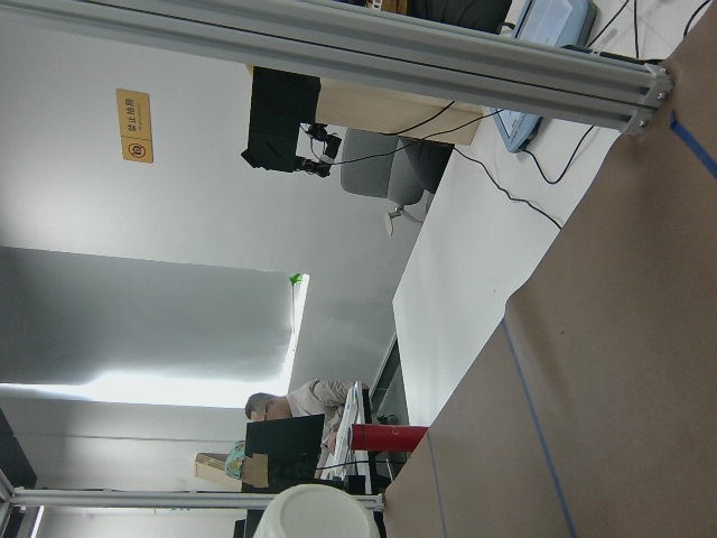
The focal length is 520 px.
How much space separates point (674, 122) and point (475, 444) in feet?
1.958

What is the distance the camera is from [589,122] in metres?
0.544

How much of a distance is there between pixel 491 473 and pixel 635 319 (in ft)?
1.302

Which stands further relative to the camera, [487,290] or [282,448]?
[282,448]

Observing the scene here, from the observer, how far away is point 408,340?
1641 mm

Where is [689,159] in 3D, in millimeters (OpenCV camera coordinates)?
(318, -104, 498)

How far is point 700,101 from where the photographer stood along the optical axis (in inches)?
19.30

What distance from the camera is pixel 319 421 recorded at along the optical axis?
2138 mm

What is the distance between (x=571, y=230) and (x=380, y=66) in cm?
34.9

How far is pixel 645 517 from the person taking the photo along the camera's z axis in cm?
51.0

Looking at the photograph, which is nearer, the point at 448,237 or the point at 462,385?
the point at 462,385

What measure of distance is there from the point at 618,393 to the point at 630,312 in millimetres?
90

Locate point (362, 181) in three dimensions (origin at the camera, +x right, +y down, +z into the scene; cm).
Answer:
(1.2, -41.4, 248.4)

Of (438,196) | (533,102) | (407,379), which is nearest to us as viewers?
(533,102)

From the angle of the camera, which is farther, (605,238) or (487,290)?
(487,290)

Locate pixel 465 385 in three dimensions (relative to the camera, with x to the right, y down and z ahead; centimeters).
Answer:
(19.5, 21.7, 95.5)

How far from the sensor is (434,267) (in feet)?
4.830

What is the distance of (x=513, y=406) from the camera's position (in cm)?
77.8

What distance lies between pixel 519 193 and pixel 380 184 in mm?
1508

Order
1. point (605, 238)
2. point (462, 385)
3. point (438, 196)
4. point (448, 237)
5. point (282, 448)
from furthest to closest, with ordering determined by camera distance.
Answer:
1. point (282, 448)
2. point (438, 196)
3. point (448, 237)
4. point (462, 385)
5. point (605, 238)

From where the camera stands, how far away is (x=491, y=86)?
19.88 inches

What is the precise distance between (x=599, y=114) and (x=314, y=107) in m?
0.785

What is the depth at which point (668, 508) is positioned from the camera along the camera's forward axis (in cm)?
48.5
